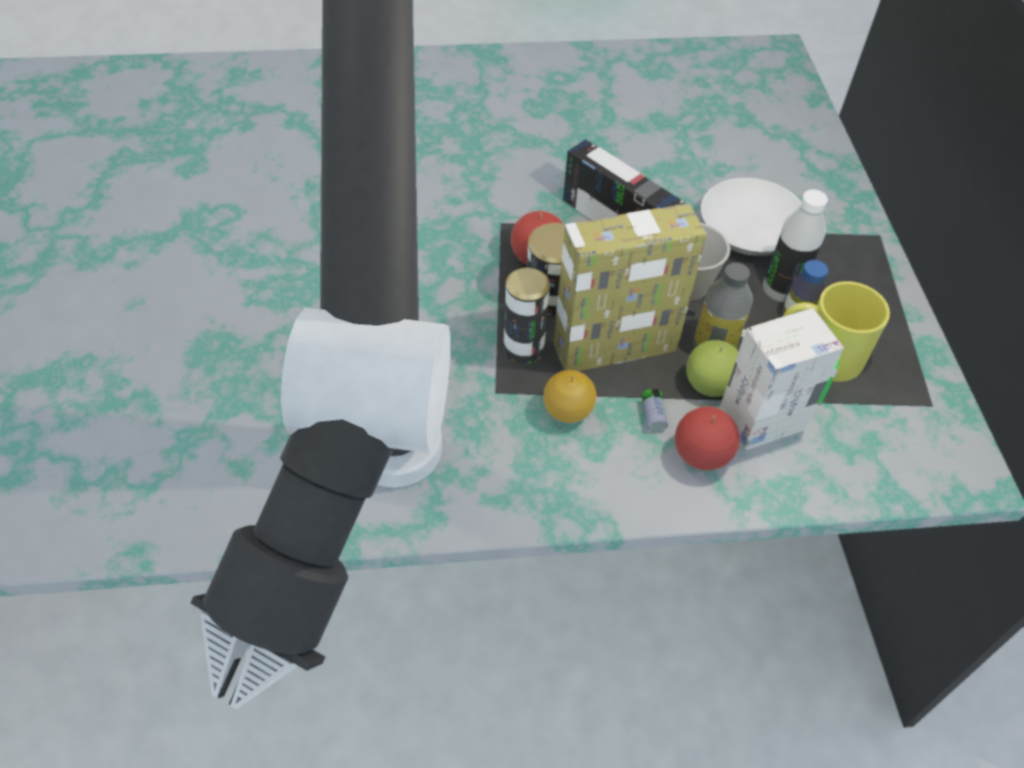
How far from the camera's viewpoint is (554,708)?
1826 mm

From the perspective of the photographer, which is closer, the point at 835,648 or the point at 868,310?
the point at 868,310

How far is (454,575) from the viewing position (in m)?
1.986

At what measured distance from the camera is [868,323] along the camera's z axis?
4.181ft

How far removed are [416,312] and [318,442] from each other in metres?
0.108

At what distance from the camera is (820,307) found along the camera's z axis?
4.026ft

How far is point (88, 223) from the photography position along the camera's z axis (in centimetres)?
141.7

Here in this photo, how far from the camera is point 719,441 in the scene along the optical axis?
1.137 metres

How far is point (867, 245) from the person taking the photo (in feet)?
4.713

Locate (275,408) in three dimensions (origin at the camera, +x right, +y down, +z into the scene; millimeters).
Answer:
(-299, 31, 1226)

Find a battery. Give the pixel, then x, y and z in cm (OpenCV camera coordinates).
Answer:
(654, 410), at (17.8, 3.3, 121.1)

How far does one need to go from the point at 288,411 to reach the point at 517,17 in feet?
9.502

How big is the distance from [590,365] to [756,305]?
26.7cm

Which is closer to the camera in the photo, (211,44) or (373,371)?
(373,371)

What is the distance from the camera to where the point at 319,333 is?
1.984 feet

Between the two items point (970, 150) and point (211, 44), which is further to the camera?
point (211, 44)

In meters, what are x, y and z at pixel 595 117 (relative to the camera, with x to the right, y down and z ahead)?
(0.138, -0.440, 1.604)

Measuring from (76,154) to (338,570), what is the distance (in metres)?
1.143

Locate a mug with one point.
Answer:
(854, 315)
